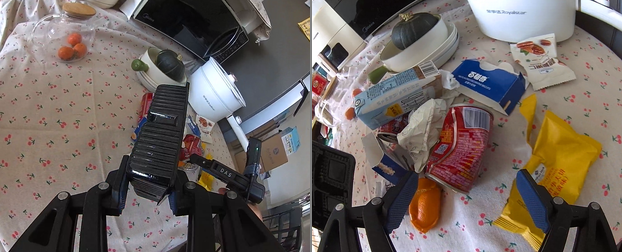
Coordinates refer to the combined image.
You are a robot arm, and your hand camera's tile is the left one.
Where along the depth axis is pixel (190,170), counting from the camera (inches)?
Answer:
The camera is 13.0 in from pixel (190,170).
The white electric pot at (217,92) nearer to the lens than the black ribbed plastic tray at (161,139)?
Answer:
no
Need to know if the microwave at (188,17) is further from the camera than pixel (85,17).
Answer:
yes
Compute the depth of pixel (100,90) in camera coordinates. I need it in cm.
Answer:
About 28.4 cm.
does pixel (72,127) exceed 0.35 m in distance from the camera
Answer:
no
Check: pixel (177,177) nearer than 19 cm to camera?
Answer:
yes
